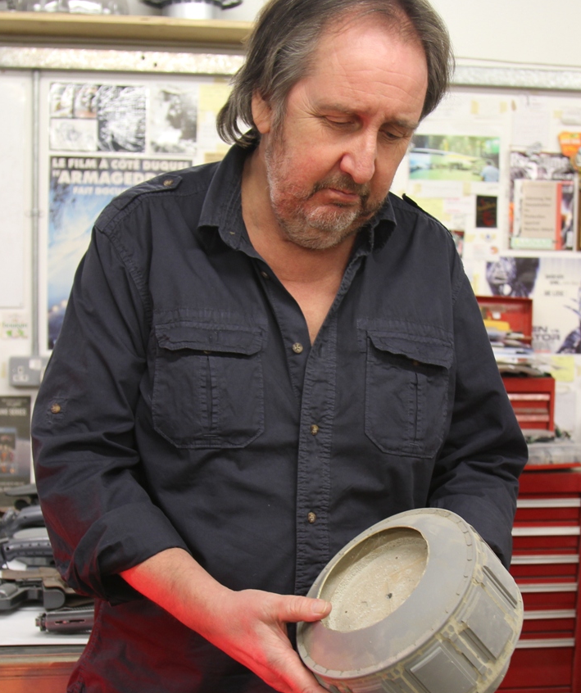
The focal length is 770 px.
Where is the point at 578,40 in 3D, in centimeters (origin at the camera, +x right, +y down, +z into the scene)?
(98, -104, 266)

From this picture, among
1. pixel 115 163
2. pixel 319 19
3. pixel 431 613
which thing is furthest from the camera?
pixel 115 163

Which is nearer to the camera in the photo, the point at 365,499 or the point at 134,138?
the point at 365,499

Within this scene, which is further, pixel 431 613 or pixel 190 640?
pixel 190 640

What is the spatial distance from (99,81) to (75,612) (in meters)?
1.65

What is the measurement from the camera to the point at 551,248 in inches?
106

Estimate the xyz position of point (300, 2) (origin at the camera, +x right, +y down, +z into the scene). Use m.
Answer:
(0.01, -0.49, 1.11)

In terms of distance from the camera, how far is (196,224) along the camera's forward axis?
116 centimetres

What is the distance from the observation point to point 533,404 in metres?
2.28

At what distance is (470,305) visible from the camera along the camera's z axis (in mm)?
1257

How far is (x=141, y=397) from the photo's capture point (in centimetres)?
110

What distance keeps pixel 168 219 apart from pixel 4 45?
161 cm

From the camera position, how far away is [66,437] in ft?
3.35

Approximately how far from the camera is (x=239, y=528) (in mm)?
1065

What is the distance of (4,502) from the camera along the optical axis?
2.48 metres

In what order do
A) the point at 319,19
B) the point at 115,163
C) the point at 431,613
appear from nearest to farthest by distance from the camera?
1. the point at 431,613
2. the point at 319,19
3. the point at 115,163

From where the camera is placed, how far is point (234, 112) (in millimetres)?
1273

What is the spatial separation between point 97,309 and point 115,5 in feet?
5.13

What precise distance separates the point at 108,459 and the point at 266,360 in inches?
10.3

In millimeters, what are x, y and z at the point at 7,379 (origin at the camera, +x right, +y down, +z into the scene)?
(-909, 107, 2475)

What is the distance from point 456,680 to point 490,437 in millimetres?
513

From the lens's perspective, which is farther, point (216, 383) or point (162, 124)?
point (162, 124)

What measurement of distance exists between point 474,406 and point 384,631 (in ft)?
1.79
